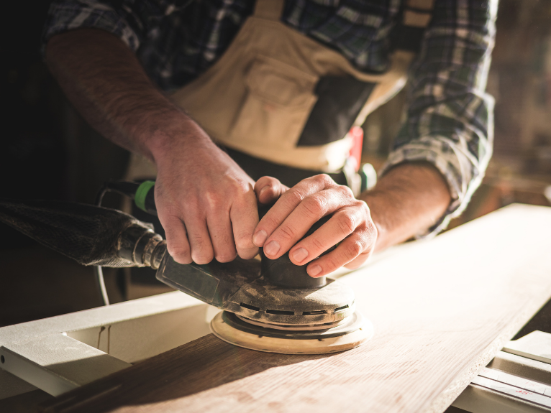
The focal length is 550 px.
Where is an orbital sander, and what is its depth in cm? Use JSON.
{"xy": [226, 286], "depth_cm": 50.3}
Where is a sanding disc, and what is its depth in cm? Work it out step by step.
Position in the image: (293, 337)
Edge pixels: (213, 334), (370, 337)
Size in the image = √((370 - 213)² + (337 - 334)²) = 157 px
Physical size ≈ 14.1 cm
Depth = focal length × physical size / size in the image = 550 × 14.1 / 157 = 49.4 cm
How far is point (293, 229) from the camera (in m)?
0.477
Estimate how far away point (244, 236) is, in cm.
47.7
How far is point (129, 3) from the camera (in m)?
0.661
